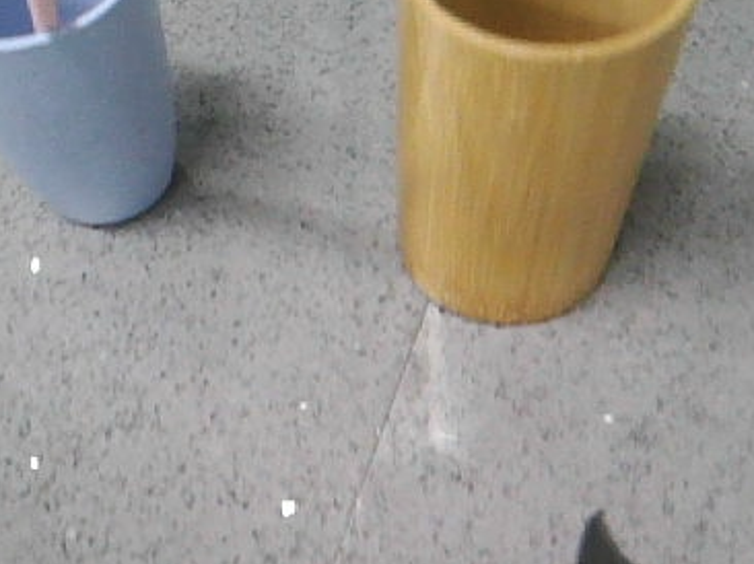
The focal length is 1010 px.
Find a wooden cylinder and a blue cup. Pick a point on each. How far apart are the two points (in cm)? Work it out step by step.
Wooden cylinder: at (546, 1), depth ≈ 32.6 cm
Blue cup: at (75, 99), depth ≈ 32.1 cm
Offset across the image ≈ 15.3 cm
Depth offset = 32.6 - 32.1 = 0.5 cm
Total distance = sqrt(offset across the image^2 + depth offset^2) = sqrt(15.3^2 + 0.5^2) = 15.3 cm
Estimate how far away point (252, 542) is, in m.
0.33
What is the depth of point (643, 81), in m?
0.27
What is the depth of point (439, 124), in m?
0.29
